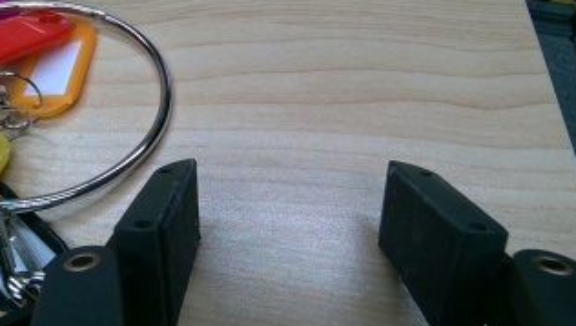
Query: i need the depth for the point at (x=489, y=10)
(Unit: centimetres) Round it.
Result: The camera's distance to the point at (x=489, y=10) comes out to 17 cm.
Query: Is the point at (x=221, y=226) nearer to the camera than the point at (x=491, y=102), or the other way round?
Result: Comparing the point at (x=491, y=102) and the point at (x=221, y=226), the smaller distance from the camera belongs to the point at (x=221, y=226).
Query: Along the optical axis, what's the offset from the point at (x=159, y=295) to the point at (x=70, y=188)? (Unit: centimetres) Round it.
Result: Measured from the camera, the point at (x=70, y=188) sits behind the point at (x=159, y=295) by 4 cm.
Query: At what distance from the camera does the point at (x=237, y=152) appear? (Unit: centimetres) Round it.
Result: The depth of the point at (x=237, y=152) is 12 cm.
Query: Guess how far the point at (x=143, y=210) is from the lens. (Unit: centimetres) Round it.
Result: The point at (x=143, y=210) sits 7 cm from the camera.
